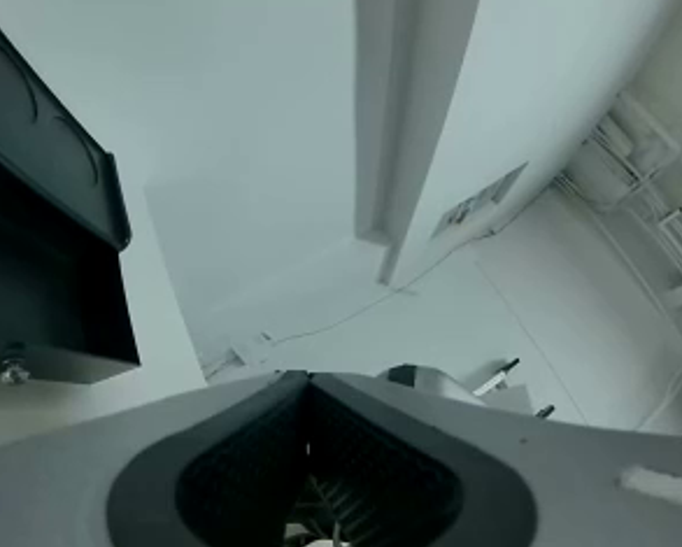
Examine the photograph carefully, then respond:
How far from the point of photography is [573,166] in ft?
7.083

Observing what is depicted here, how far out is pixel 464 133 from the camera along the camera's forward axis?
899mm

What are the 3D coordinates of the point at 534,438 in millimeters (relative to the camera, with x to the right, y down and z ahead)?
(45, 40, 78)

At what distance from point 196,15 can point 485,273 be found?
7.498 ft

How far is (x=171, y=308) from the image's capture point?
553mm

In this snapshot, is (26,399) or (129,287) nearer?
(26,399)

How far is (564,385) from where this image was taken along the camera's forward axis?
6.907 ft

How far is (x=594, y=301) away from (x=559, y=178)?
900mm

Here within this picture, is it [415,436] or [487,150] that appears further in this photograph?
[487,150]

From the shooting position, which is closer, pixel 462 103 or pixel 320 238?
pixel 462 103

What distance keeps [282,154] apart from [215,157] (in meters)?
0.185

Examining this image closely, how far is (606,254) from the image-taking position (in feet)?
7.646

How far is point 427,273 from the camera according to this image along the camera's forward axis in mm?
2310

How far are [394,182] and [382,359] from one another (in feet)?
4.024

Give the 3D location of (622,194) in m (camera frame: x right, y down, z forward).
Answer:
(1.790, -0.423, 1.907)

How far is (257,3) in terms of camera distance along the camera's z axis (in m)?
0.445

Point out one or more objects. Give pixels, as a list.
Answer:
- small metal knob [12,368]

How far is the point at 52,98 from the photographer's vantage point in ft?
0.804
